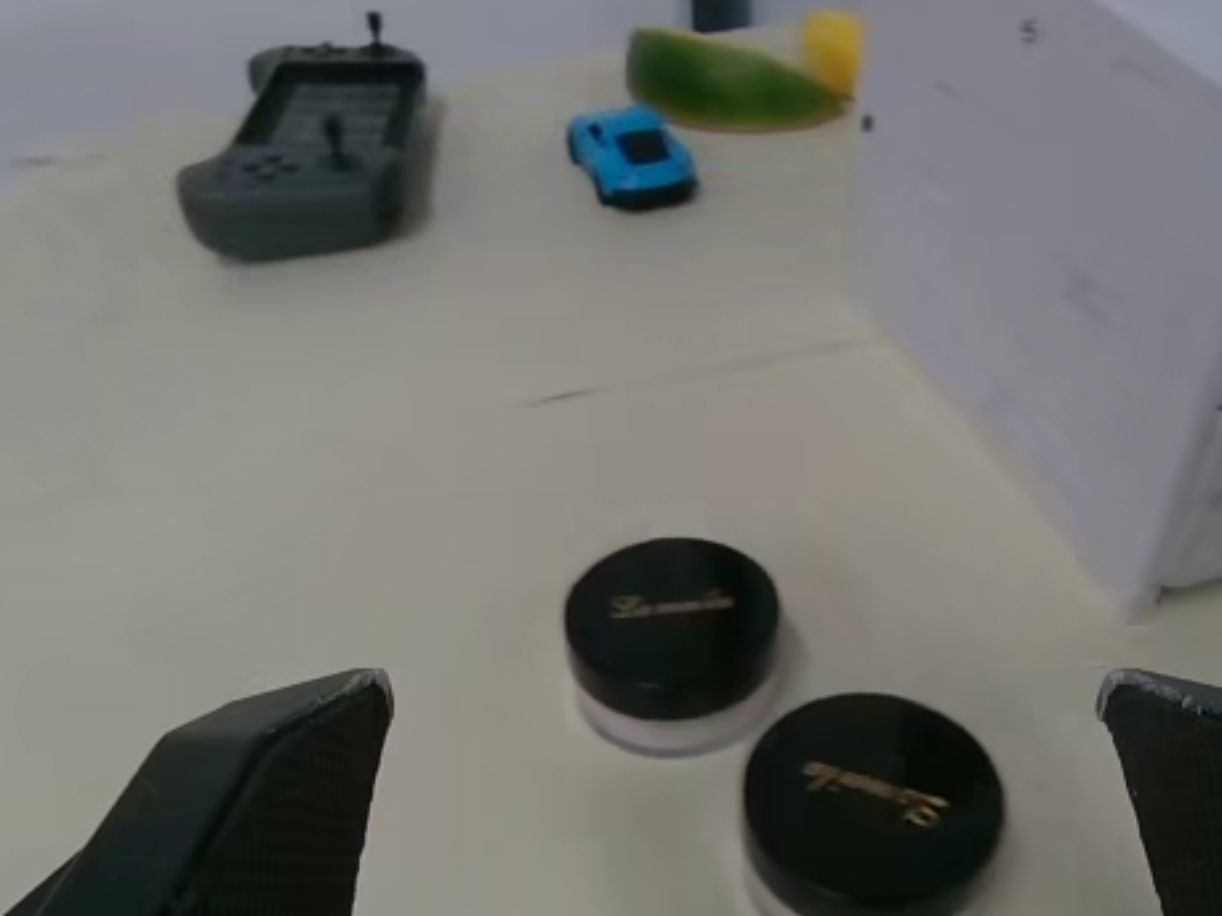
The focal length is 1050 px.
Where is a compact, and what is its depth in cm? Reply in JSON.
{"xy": [871, 797], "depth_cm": 21.3}
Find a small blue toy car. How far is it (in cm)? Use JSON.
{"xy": [640, 166], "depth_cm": 47.0}
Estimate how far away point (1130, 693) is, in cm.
9.8
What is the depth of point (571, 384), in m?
0.375
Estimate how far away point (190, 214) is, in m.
0.446
